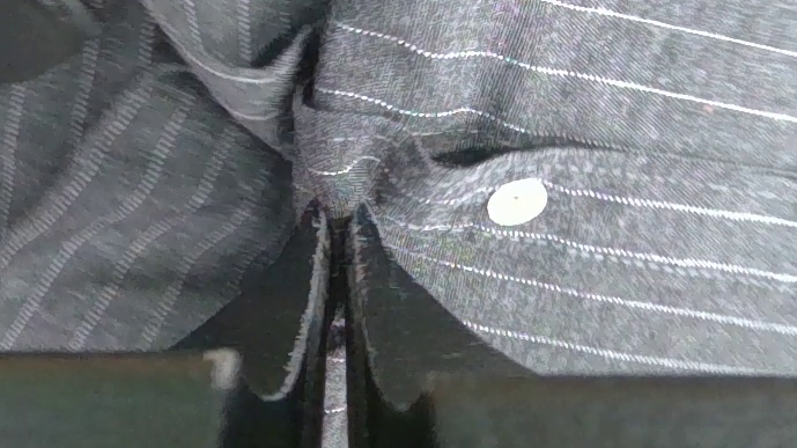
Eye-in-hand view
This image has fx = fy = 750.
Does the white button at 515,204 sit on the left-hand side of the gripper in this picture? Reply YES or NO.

NO

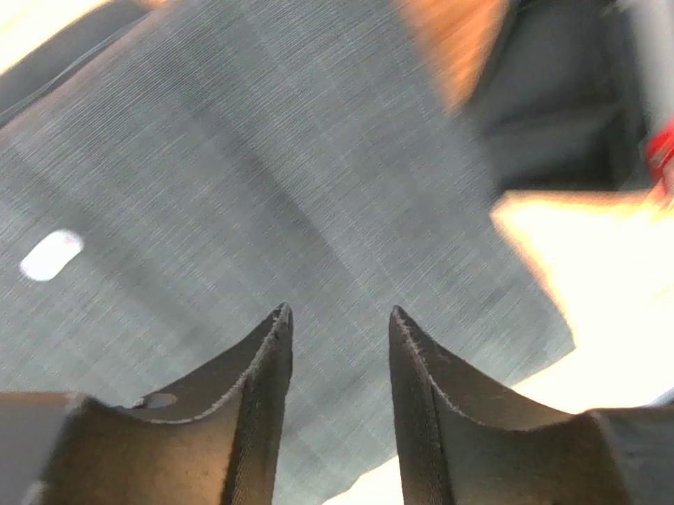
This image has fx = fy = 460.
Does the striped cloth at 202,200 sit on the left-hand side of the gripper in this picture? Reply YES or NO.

YES

